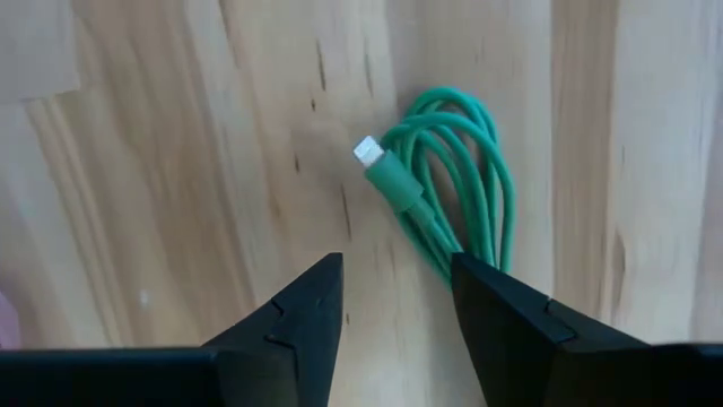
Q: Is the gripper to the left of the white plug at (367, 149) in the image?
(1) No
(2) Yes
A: 1
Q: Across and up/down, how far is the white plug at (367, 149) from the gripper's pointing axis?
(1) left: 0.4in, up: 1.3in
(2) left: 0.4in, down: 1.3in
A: 1
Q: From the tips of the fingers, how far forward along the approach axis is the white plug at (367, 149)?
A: 0.4in.
